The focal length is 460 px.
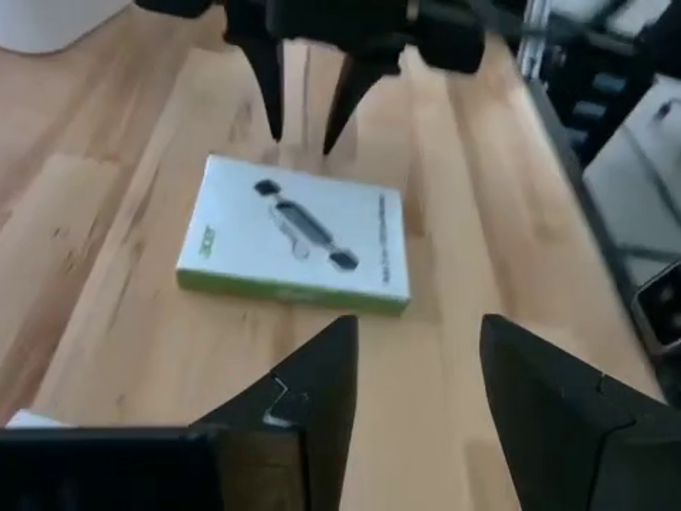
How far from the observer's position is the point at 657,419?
5.7cm

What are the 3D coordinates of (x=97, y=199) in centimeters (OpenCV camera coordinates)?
(-13.0, -3.0, 26.0)

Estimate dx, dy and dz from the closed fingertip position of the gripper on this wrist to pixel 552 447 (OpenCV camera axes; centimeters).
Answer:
(1.2, 1.0, -3.9)

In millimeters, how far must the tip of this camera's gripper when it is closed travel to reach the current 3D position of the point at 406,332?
150

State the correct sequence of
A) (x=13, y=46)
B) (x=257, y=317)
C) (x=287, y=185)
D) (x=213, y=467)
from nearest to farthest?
1. (x=213, y=467)
2. (x=257, y=317)
3. (x=287, y=185)
4. (x=13, y=46)

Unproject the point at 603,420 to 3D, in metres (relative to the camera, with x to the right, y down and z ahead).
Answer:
(0.035, 0.022, 0.057)

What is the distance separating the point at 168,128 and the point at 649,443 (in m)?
0.315

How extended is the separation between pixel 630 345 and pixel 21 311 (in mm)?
339

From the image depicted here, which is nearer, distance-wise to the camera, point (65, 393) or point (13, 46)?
point (65, 393)

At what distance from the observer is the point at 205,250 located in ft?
0.776

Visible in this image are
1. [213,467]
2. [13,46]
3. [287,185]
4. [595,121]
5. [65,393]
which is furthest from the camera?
[595,121]

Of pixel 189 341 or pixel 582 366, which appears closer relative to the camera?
pixel 582 366

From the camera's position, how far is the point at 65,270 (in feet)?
0.755

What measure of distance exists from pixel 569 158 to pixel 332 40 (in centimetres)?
28.6

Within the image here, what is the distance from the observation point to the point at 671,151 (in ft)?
8.390

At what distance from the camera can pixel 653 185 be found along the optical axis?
2.232 meters

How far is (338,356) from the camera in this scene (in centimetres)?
8.2

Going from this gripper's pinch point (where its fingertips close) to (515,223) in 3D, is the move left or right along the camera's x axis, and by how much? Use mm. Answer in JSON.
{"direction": "right", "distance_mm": 113}

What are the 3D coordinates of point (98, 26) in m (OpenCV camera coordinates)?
(-0.178, -0.170, 0.358)

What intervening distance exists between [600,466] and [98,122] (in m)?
0.321

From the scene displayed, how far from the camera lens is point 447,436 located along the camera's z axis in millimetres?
220

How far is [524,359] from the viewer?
3.09 inches

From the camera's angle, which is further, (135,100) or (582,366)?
(135,100)

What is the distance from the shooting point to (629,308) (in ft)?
1.002

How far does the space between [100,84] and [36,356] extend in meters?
0.198

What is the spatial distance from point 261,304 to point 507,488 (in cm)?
15.0

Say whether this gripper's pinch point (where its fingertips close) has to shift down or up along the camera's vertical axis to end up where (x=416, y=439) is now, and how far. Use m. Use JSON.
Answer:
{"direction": "down", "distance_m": 0.067}
